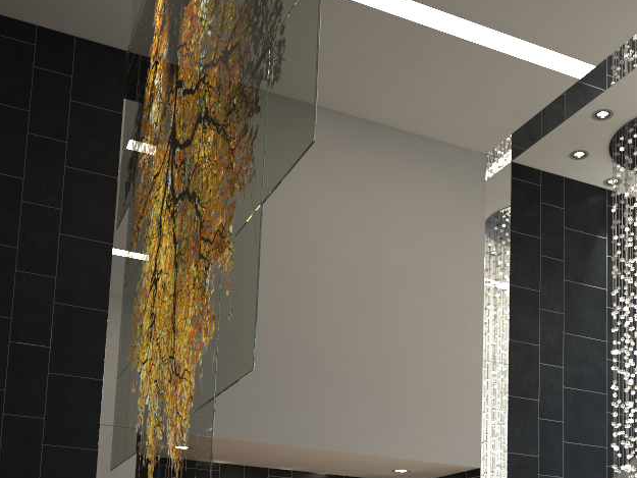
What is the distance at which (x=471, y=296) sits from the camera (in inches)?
338

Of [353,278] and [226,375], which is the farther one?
[353,278]

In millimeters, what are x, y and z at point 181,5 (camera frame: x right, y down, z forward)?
(-689, -1133, 5019)

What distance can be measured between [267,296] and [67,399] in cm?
193

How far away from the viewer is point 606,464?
8572 mm

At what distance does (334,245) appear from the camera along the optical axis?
8186 millimetres

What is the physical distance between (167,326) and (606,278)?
6349 mm

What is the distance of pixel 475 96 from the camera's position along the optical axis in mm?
8332

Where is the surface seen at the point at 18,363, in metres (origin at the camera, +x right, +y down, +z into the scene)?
(-2.27, 0.92, 6.74)

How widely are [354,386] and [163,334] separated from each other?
375 cm

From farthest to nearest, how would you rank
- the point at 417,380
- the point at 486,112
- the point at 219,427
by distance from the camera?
the point at 486,112, the point at 417,380, the point at 219,427

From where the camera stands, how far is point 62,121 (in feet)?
24.9

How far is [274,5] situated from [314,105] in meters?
0.71

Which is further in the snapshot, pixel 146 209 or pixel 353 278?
pixel 353 278

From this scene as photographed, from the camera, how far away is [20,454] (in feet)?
21.3

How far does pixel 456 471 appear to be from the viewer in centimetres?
825

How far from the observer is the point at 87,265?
7.23 meters

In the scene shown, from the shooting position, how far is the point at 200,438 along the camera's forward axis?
3.33 m

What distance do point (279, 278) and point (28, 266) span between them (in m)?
2.06

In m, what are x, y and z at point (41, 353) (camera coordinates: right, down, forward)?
(-2.12, 0.86, 6.83)

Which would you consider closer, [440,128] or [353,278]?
[353,278]

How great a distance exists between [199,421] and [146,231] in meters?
1.93

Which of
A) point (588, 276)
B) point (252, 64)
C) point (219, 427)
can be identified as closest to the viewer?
point (252, 64)
